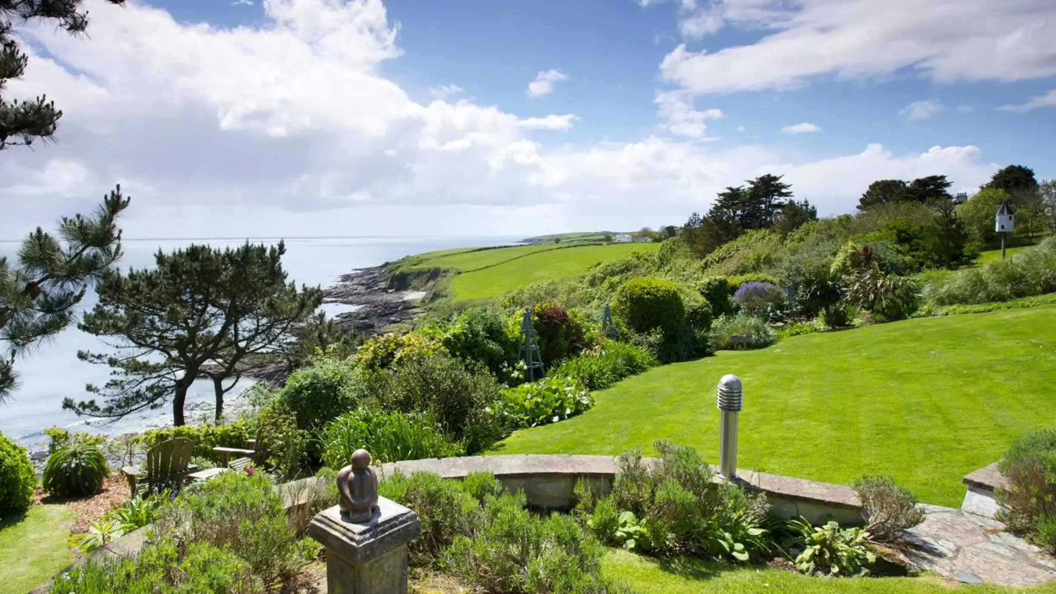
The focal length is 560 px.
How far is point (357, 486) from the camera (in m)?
2.742
